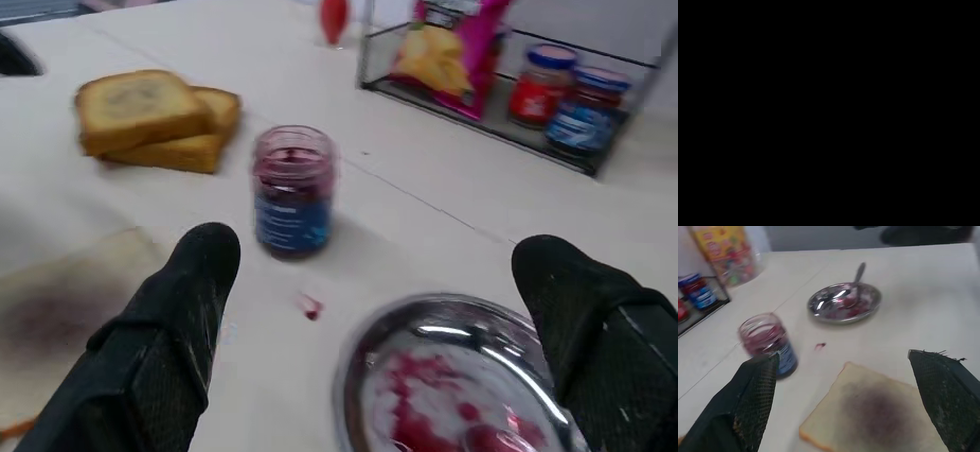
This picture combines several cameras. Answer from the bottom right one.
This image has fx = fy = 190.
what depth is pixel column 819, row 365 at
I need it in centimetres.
~26.6 cm
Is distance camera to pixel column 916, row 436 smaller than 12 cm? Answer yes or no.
no
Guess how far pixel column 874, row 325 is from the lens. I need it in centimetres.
~31.3 cm
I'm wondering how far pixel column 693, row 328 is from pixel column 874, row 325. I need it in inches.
~15.4 in
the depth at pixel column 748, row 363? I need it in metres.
~0.078 m
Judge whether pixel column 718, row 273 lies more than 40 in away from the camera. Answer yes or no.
no
